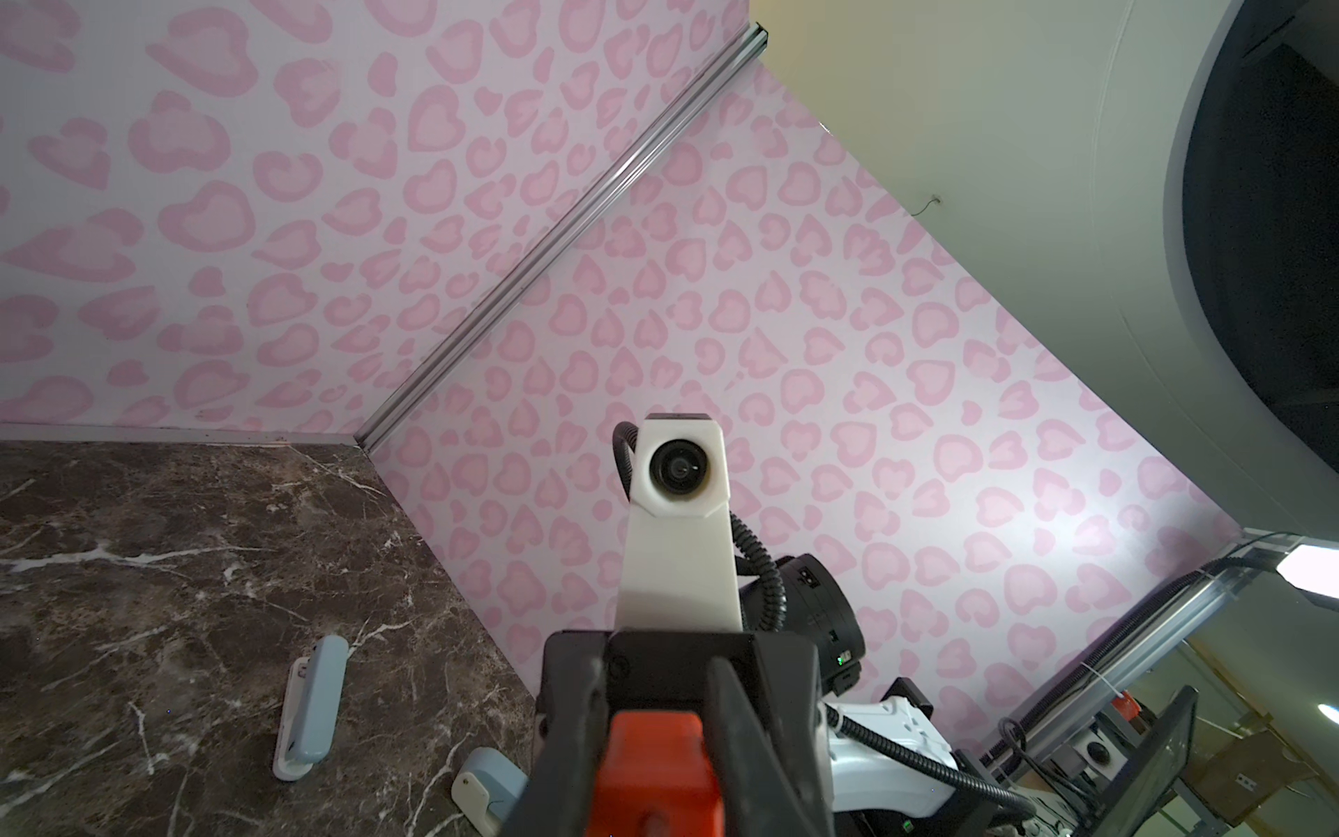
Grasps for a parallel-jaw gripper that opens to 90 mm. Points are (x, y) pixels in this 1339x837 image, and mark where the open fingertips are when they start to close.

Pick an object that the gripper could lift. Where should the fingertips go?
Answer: [[271, 683], [340, 735]]

